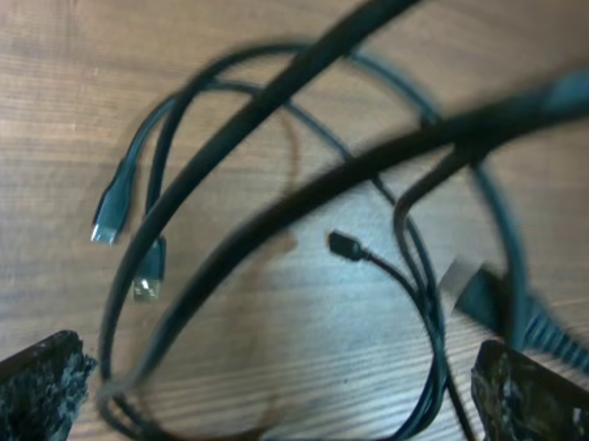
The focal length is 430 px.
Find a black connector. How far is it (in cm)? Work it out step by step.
Pixel: (117, 198)
Opposite edges: (102, 241), (128, 162)
Apparent span = sqrt((128 - 102)^2 + (241 - 162)^2) = 83 px
Actual span: about 4.5 cm
Depth = focal length * actual span / apparent span = 430 * 4.5 / 83 = 23.3 cm
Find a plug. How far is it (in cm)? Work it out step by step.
Pixel: (151, 266)
Opposite edges: (143, 301), (157, 240)
Apparent span = sqrt((157 - 143)^2 + (301 - 240)^2) = 63 px
Actual span: about 3.5 cm
Depth = focal length * actual span / apparent span = 430 * 3.5 / 63 = 23.9 cm
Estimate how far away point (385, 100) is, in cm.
32.8
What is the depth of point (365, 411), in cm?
30.8
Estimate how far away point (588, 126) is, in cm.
47.6
